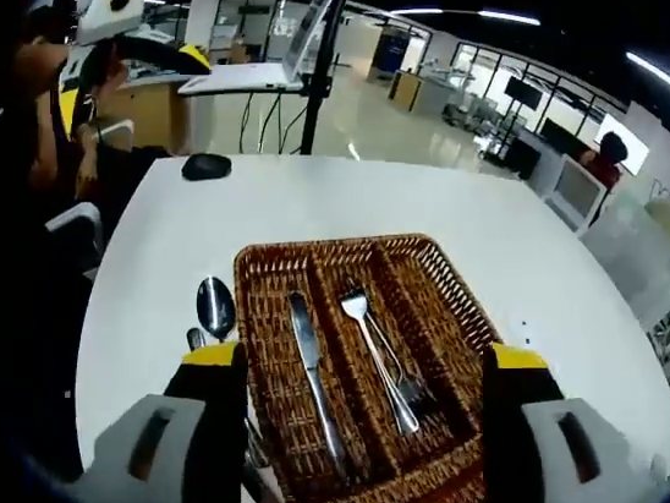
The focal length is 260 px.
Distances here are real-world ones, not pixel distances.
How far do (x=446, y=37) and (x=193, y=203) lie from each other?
6.865m

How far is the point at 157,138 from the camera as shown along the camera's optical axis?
149.0cm

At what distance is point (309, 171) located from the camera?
502 mm

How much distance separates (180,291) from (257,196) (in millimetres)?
214

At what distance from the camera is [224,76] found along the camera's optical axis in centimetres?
47.6

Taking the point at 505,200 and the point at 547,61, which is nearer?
the point at 505,200

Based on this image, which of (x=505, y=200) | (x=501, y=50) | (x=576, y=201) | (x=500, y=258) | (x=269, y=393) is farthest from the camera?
(x=501, y=50)

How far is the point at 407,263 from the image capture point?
35.4cm

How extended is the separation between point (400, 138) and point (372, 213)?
127.33 inches

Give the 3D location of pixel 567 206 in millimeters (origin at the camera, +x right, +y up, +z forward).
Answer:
(1552, 276, 1184)

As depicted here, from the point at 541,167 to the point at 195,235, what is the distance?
180.46 inches

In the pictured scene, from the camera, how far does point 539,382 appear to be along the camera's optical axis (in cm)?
6.2

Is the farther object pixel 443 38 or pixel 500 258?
pixel 443 38

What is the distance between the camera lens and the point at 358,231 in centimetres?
40.0

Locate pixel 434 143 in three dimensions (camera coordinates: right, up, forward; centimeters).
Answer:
(147.5, 160.7, 341.3)

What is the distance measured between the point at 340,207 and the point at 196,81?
45.6 centimetres

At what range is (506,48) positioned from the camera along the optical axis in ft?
10.875

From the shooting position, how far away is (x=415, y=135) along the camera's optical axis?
347.3cm

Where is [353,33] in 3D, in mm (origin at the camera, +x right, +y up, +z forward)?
(307, 5033, 4409)

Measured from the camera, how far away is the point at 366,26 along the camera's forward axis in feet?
13.985

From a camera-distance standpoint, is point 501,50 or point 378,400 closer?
point 378,400

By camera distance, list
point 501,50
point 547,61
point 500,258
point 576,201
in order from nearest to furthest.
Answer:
point 500,258
point 576,201
point 547,61
point 501,50

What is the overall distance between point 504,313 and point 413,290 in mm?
161
